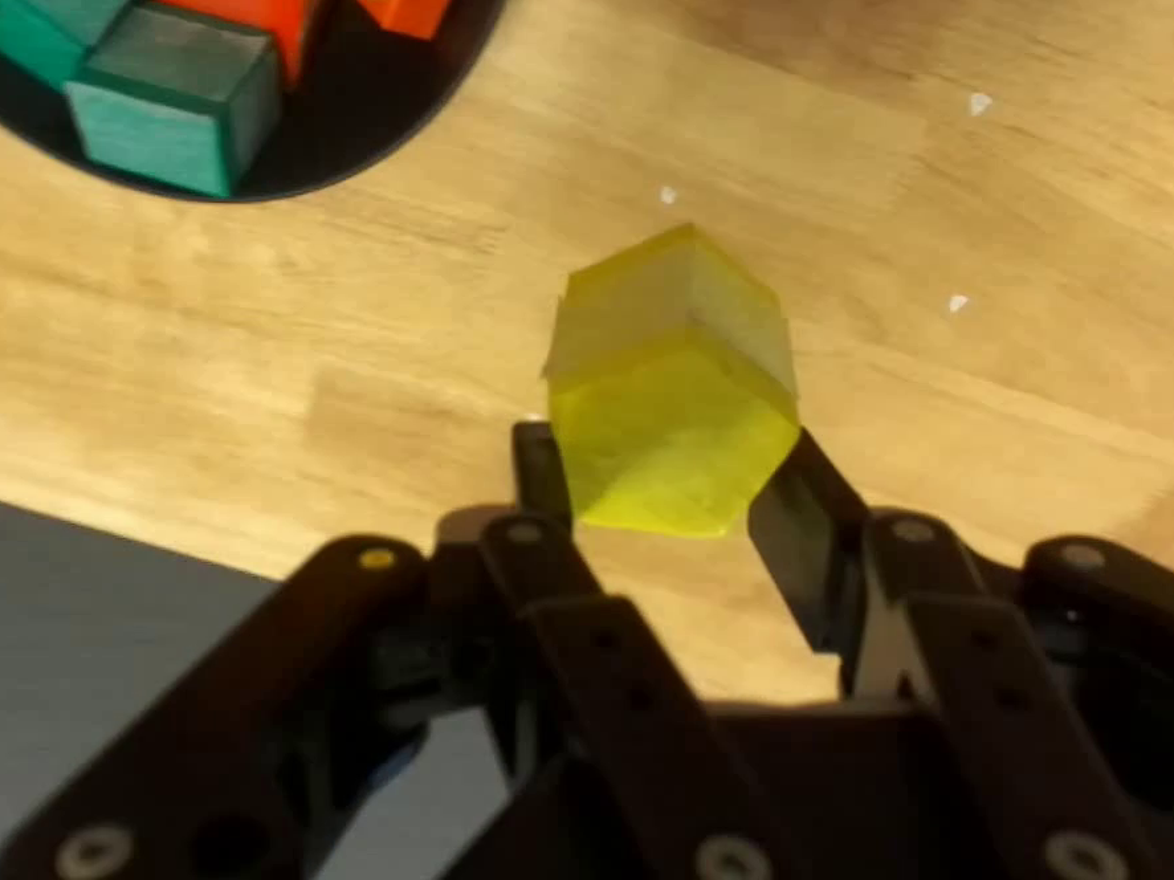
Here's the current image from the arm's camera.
Which is farther away in this picture, the black bowl or the small yellow block at x=673, y=418? Answer in a sentence. -> Between the black bowl and the small yellow block at x=673, y=418, the one lying at greater depth is the black bowl.
The green block at x=172, y=89: how wide? Answer in a sentence. -> The real width of the green block at x=172, y=89 is roughly 48 mm.
